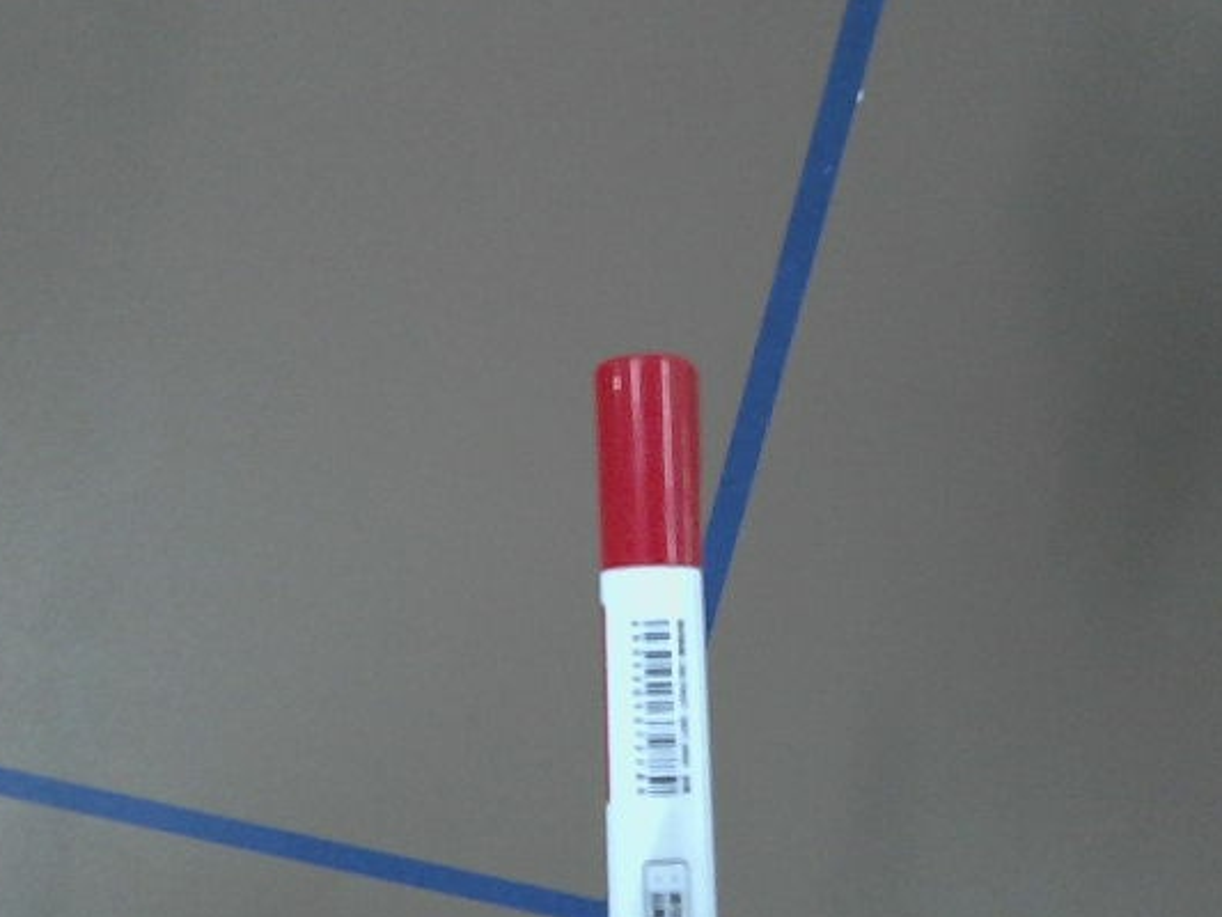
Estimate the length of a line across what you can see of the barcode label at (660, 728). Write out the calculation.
Actual span ≈ 2.3 cm
Endpoints: (657, 619), (662, 795)
Apparent span = √((662 − 657)² + (795 − 619)²) = 176 px
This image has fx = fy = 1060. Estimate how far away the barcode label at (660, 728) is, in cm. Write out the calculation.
Distance from the camera = focal length × actual span / apparent span = 1060 × 2.3 / 176 = 13.9 cm
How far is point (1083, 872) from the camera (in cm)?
37.1
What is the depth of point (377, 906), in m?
0.372
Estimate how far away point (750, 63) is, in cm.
30.9
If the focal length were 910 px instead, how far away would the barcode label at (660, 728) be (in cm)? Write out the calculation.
Distance from the camera = focal length × actual span / apparent span = 910 × 2.3 / 176 = 11.9 cm
